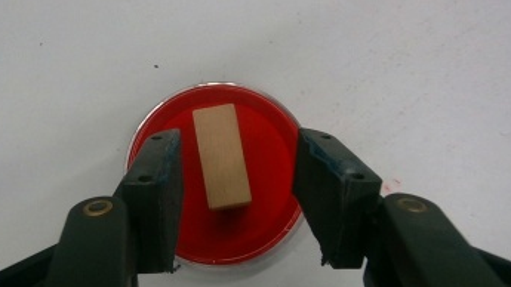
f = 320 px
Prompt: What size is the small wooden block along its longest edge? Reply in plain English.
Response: I make the small wooden block about 4.0 centimeters.

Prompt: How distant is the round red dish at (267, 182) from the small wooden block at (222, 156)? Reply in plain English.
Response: Looks like 2.5 centimeters.

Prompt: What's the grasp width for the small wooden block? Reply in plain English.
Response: I'd put it at 1.6 centimeters.

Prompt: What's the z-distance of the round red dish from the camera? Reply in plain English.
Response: The depth is 13.5 centimeters.

